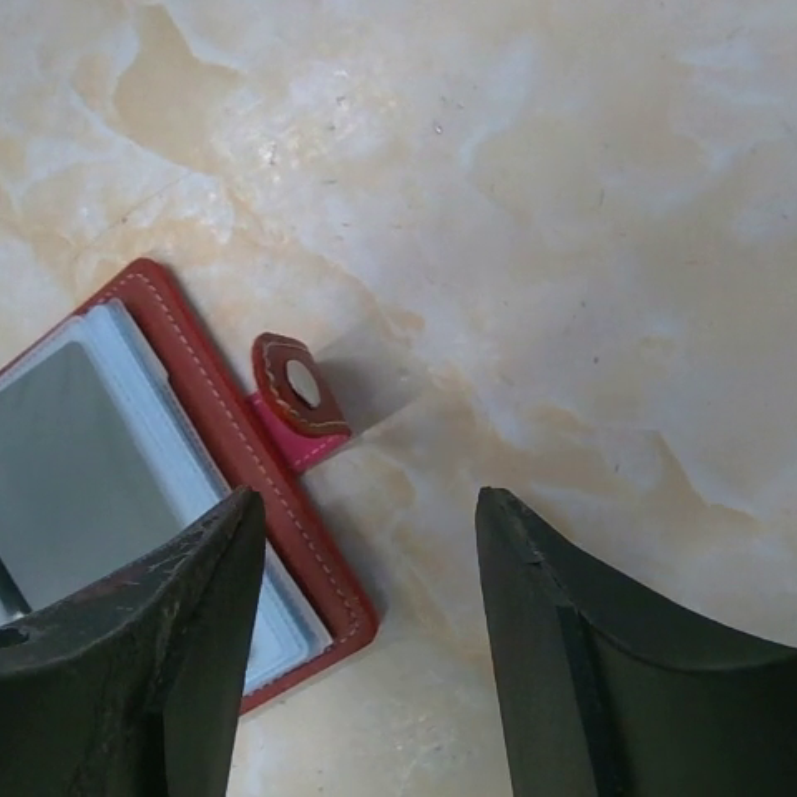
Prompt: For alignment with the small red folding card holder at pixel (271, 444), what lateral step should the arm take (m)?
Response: 0.024 metres to the left

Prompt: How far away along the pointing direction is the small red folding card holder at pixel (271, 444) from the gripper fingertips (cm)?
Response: around 1.9 centimetres

